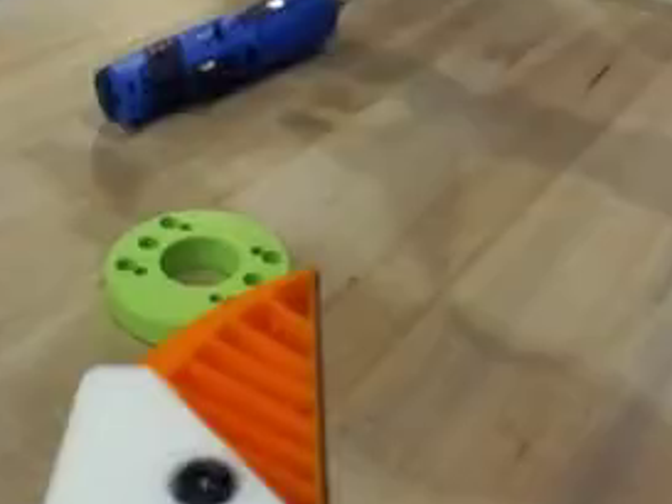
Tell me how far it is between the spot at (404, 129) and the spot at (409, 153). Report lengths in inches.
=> 1.3 in.
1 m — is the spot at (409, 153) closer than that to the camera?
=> Yes.
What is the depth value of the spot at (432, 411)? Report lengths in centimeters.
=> 39.0 cm.
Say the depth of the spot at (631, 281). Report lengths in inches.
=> 18.9 in.
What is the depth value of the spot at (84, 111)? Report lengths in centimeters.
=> 57.2 cm.
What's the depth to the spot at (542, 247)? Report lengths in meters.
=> 0.497 m.
